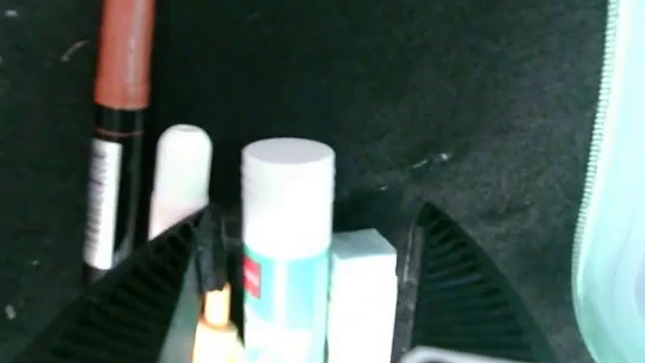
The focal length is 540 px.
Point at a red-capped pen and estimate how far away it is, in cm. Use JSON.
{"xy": [122, 94], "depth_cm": 11.8}
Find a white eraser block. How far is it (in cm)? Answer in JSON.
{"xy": [361, 299], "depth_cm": 14.0}
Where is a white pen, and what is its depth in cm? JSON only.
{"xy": [180, 171], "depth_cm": 12.9}
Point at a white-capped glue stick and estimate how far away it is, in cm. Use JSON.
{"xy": [287, 215], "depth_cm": 12.4}
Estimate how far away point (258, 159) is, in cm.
12.4
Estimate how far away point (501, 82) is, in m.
0.149
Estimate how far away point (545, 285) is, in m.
0.171
